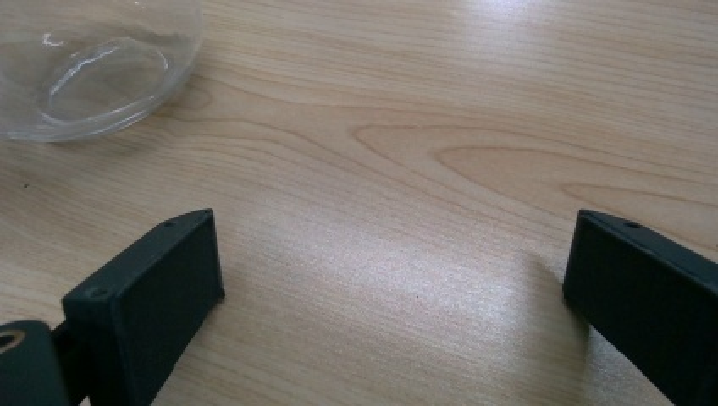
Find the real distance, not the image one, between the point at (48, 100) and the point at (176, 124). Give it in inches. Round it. Around 2 in, point to point.
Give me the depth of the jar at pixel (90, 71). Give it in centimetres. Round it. 14 cm from the camera.
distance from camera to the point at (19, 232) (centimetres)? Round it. The depth is 11 cm.
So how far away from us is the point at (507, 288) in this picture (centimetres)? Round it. Close to 10 cm.
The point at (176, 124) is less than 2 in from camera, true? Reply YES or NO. NO
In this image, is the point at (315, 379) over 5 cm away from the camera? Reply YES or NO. YES
